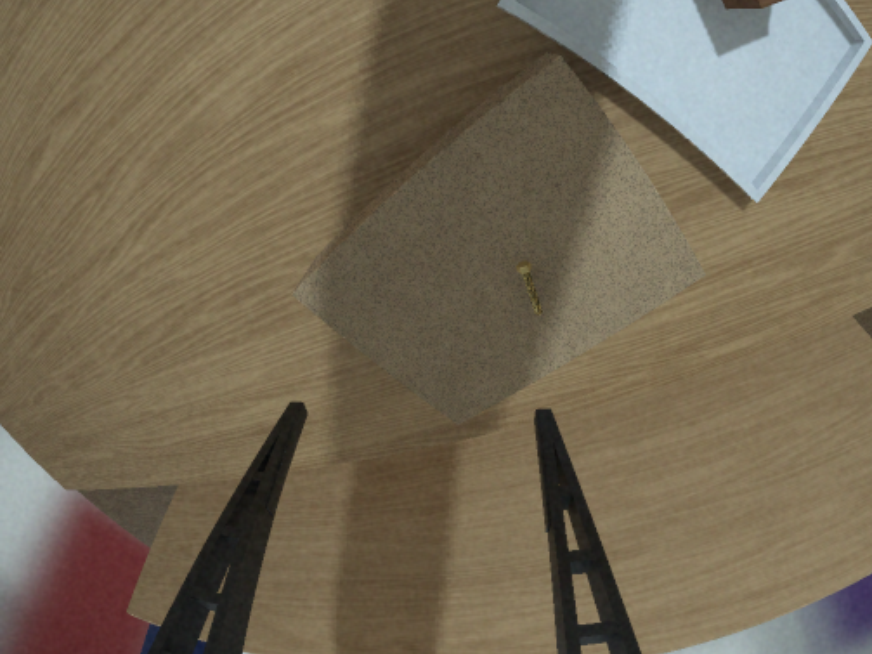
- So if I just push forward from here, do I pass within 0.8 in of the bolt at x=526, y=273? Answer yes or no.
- no
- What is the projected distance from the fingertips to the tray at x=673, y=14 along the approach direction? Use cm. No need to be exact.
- 15 cm in the pointing direction.
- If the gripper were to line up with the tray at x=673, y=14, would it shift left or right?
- My answer: right.
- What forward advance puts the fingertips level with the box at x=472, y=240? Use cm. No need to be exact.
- About 11 cm.
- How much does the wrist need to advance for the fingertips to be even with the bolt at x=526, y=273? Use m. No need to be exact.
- The bolt at x=526, y=273 is 0.10 m ahead.
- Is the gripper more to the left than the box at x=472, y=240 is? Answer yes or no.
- yes
